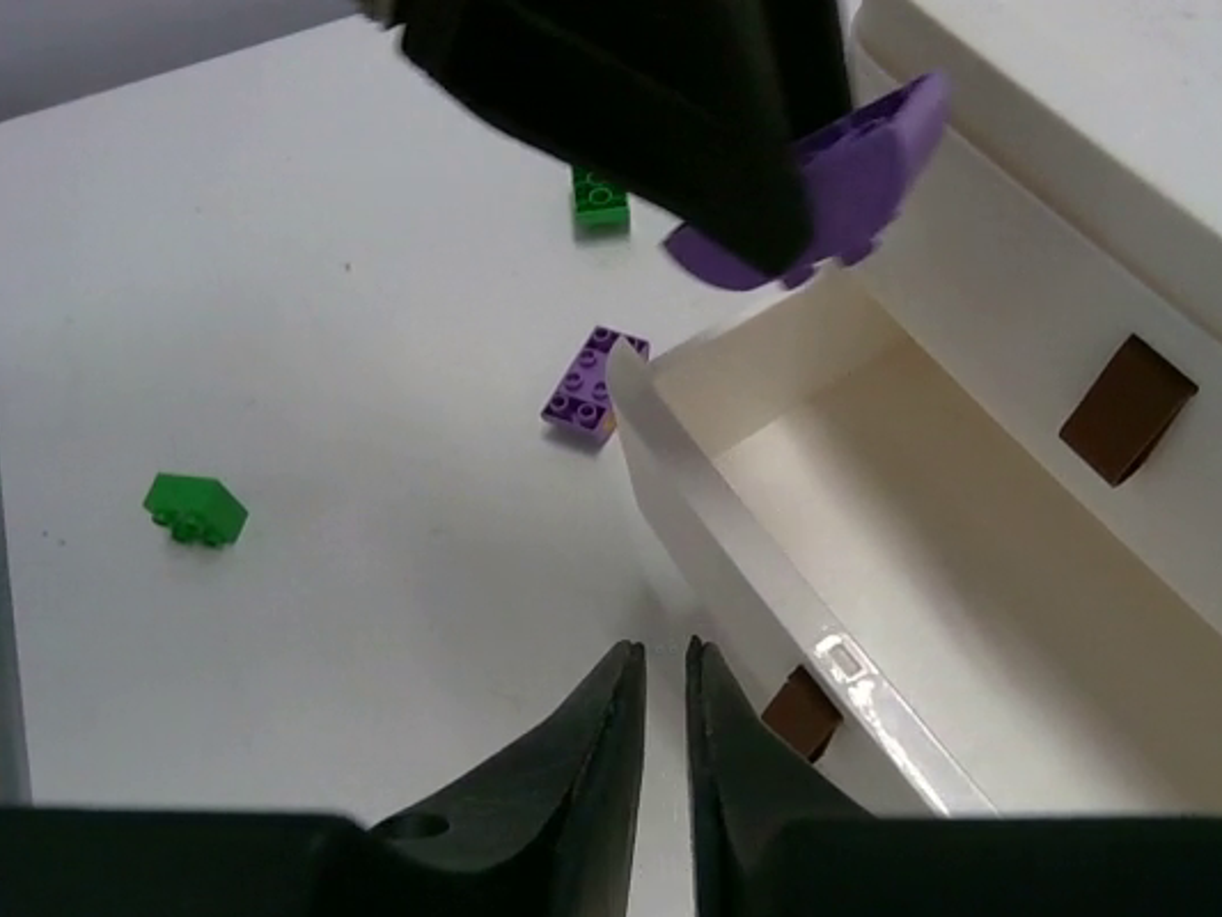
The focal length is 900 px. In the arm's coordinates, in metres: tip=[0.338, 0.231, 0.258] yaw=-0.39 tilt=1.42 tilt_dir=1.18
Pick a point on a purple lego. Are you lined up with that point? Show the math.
Purple lego: pixel (865, 161)
Spot straight below the gripper: (702, 909)
Offset right in the picture ≈ 0.038 m
Offset up in the picture ≈ 0.101 m
Picture right, in the arm's axes = (cos(yaw), sin(yaw)) = (cos(-0.39), sin(-0.39)) = (0.925, -0.380)
Picture up, in the arm's axes = (-sin(yaw), cos(yaw)) = (0.380, 0.925)
Move = offset right · picture right + offset up · picture up = 0.038 · (0.925, -0.380) + 0.101 · (0.380, 0.925) = (0.074, 0.079) m
Goal = tip + move = (0.338, 0.231) + (0.074, 0.079) = (0.412, 0.310) m
Distance to move = √(0.074² + 0.079²) = 0.108 m
Lined up (within 0.02 m)? 0.108 ≥ 0.02, so no
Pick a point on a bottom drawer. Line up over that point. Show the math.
Bottom drawer: pixel (858, 526)
Spot straight below the gripper: (702, 909)
Offset right in the picture ≈ 0.061 m
Offset up in the picture ≈ 0.127 m
Picture right, in the arm's axes = (cos(yaw), sin(yaw)) = (cos(-0.39), sin(-0.39)) = (0.925, -0.380)
Picture up, in the arm's axes = (-sin(yaw), cos(yaw)) = (0.380, 0.925)
Move = offset right · picture right + offset up · picture up = 0.061 · (0.925, -0.380) + 0.127 · (0.380, 0.925) = (0.105, 0.094) m
Goal = tip + move = (0.338, 0.231) + (0.105, 0.094) = (0.443, 0.325) m
Distance to move = √(0.105² + 0.094²) = 0.141 m
Lined up already (within 0.02 m)? 0.141 ≥ 0.02, so no
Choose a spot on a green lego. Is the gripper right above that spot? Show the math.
Green lego: pixel (196, 510)
Spot straight below the gripper: (702, 909)
Offset right in the picture ≈ -0.240 m
Offset up in the picture ≈ 0.172 m
Picture right, in the arm's axes = (cos(yaw), sin(yaw)) = (cos(-0.39), sin(-0.39)) = (0.925, -0.380)
Picture up, in the arm's axes = (-sin(yaw), cos(yaw)) = (0.380, 0.925)
Move = offset right · picture right + offset up · picture up = -0.240 · (0.925, -0.380) + 0.172 · (0.380, 0.925) = (-0.157, 0.250) m
Goal = tip + move = (0.338, 0.231) + (-0.157, 0.250) = (0.181, 0.481) m
Distance to move = √((-0.157)² + 0.250²) = 0.295 m
Lined up (within 0.02 m)? 0.295 ≥ 0.02, so no
